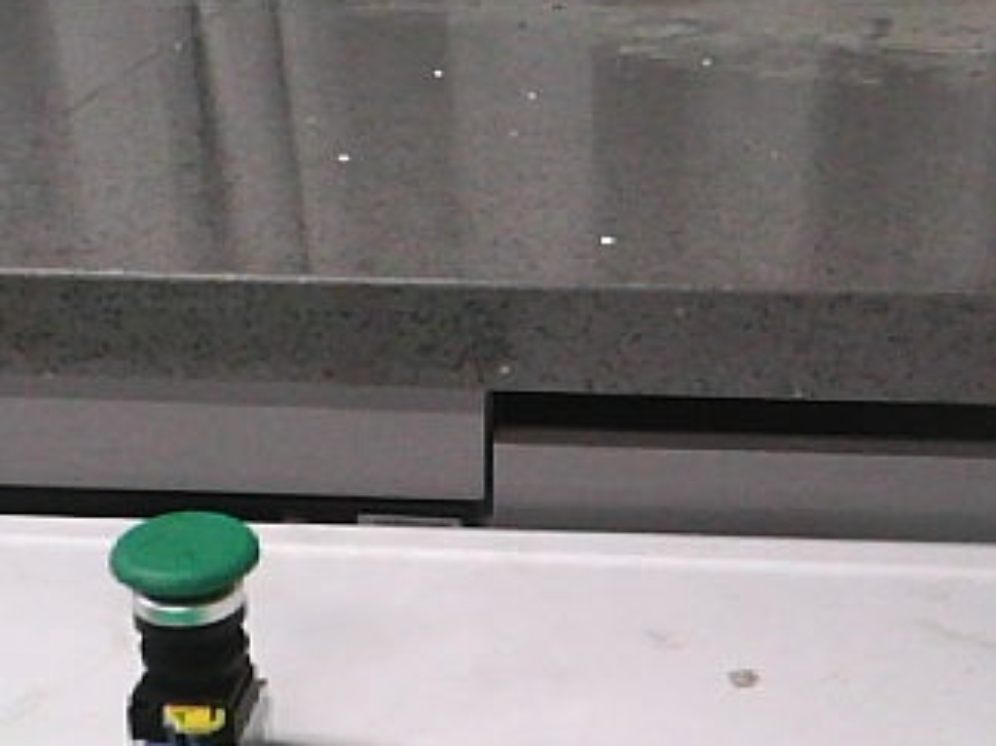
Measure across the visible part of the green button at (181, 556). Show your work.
Physical span ~ 3.6 cm
Opposite edges: (112, 556), (257, 556)
Span in the image = 257 - 112 = 145 px
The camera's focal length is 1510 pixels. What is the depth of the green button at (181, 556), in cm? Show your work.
Depth = focal length * physical span / span in the image = 1510 * 3.6 / 145 = 37.5 cm
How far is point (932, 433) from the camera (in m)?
0.543
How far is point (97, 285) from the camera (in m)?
0.522
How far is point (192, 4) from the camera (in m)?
1.000
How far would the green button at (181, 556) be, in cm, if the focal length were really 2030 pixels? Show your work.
Depth = focal length * physical span / span in the image = 2030 * 3.6 / 145 = 50.4 cm
